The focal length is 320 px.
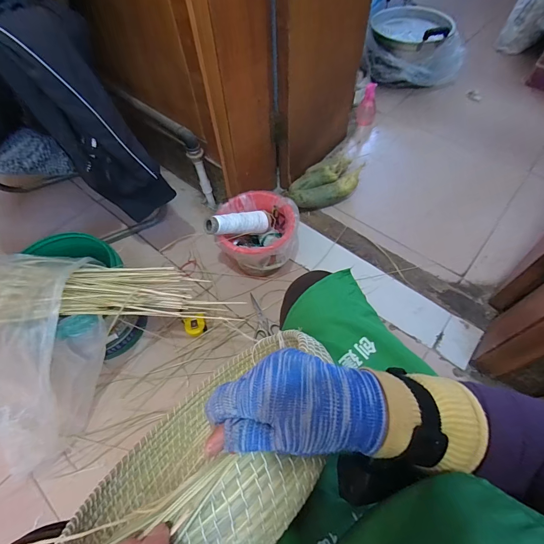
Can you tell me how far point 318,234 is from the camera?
42.68 inches

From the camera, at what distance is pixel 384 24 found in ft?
4.913

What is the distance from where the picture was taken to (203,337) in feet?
2.991

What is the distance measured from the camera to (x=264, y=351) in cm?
52.7

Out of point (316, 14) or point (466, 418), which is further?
point (316, 14)

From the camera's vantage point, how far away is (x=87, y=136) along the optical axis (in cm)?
68.3

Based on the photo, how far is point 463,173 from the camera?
3.708 ft

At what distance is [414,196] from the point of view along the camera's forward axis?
1201 mm

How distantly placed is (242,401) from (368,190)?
1.276m

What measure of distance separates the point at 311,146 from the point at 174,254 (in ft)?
2.049

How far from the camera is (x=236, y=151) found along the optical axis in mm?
903

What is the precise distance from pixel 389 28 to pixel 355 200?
0.849 m

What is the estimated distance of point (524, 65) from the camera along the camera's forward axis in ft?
5.253

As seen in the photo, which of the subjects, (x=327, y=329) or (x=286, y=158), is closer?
(x=327, y=329)

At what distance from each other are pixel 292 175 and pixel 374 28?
0.962 m

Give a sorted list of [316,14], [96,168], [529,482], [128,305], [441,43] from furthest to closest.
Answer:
[441,43]
[316,14]
[96,168]
[128,305]
[529,482]

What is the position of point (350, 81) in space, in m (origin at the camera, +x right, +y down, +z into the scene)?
(0.288, -0.703, 1.183)

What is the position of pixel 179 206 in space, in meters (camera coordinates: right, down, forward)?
(-0.343, -0.243, 1.188)

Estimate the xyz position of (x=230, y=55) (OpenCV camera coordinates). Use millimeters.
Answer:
(-94, -487, 720)

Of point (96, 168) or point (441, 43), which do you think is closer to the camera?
point (96, 168)

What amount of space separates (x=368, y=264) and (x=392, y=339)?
0.584 m

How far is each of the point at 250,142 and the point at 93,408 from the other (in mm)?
835

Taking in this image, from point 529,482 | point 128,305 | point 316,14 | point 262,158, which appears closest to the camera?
point 529,482
